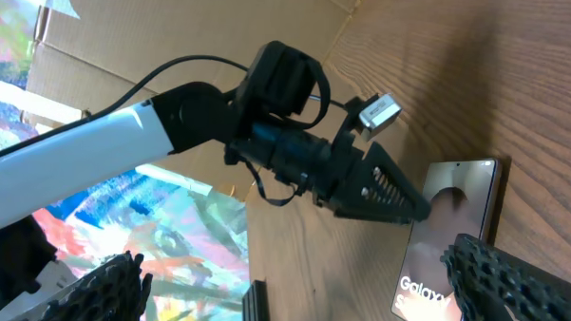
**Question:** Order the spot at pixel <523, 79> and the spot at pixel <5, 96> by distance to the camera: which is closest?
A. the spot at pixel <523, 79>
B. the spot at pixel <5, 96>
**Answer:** A

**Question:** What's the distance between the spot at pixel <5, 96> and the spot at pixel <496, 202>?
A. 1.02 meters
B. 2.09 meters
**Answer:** A

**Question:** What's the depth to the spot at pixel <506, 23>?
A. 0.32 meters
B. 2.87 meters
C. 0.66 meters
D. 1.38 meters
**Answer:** A

